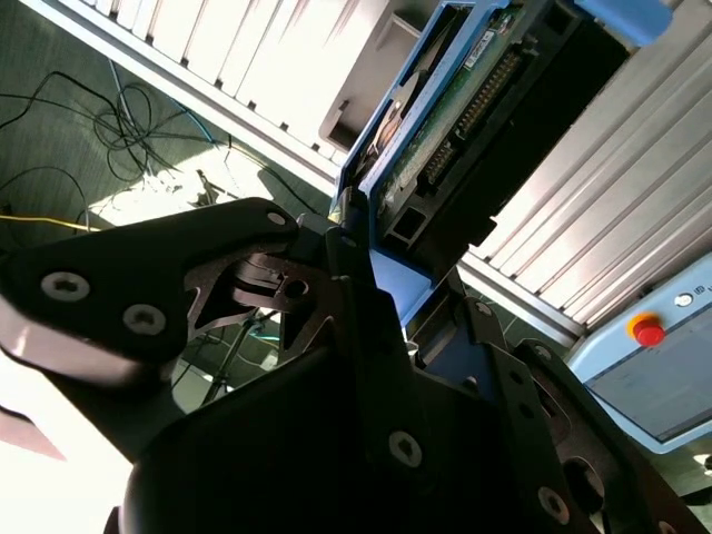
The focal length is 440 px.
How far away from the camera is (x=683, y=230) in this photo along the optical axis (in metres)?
0.483

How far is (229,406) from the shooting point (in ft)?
0.223

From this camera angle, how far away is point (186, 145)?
1387mm

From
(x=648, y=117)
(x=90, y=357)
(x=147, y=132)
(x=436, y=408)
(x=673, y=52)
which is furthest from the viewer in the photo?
(x=147, y=132)

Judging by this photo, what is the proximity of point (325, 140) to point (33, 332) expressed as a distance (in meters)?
0.418

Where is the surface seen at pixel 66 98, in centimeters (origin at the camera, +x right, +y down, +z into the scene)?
(-89.3, -51.5, 134.6)

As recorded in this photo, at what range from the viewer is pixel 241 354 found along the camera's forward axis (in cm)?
175.8

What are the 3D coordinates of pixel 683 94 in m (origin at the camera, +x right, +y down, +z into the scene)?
(0.314, -0.163, 0.415)

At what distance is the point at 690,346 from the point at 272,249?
0.594 metres

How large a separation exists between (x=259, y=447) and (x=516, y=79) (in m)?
0.103

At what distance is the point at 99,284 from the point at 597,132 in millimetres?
489

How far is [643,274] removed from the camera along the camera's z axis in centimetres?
51.5

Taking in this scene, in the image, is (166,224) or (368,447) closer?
(368,447)

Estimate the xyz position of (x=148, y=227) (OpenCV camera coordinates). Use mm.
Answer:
(-41, -7, 87)

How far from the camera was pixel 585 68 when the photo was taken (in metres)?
0.106

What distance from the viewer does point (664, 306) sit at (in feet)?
1.606

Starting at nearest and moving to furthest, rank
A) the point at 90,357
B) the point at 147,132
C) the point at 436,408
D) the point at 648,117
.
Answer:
the point at 90,357 → the point at 436,408 → the point at 648,117 → the point at 147,132

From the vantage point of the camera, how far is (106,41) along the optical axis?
1.472 feet

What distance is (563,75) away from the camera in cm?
10.7

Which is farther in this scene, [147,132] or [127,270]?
[147,132]

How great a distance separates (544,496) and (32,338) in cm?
8.4

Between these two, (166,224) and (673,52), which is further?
(673,52)

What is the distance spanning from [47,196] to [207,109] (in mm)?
1388
